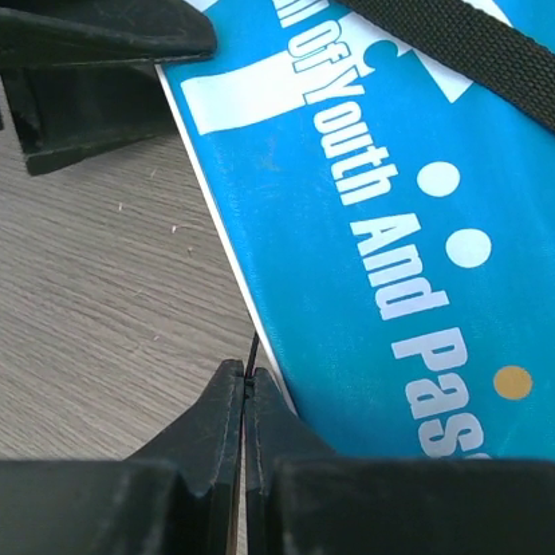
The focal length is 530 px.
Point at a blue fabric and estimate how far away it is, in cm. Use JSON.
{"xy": [543, 355], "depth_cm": 14.7}
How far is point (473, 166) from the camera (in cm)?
15.7
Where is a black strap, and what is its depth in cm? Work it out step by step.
Location: (463, 38)
Edges: (509, 101), (544, 47)
Size in the image = √((544 - 509)² + (101 - 47)²) = 64 px
Actual size ≈ 1.8 cm
Depth = focal length × actual size / size in the image = 530 × 1.8 / 64 = 14.9 cm
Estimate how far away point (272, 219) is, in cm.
17.2
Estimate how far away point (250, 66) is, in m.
0.19
